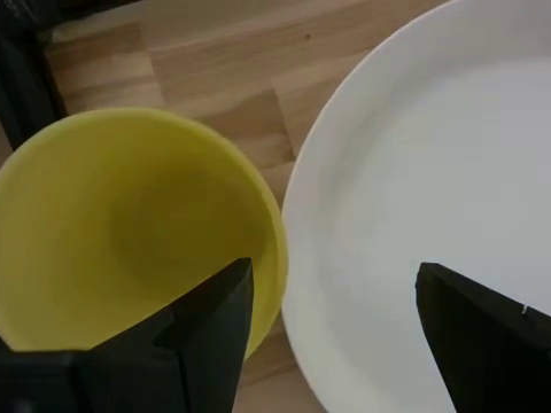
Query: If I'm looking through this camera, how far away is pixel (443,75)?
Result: 0.22 meters.
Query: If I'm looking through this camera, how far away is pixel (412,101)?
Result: 0.22 meters.
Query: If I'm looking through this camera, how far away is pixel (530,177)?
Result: 0.22 meters.
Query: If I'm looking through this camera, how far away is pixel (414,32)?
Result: 0.21 meters.
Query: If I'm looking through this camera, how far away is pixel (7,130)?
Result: 0.20 meters.
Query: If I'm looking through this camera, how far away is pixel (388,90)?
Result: 0.22 meters.
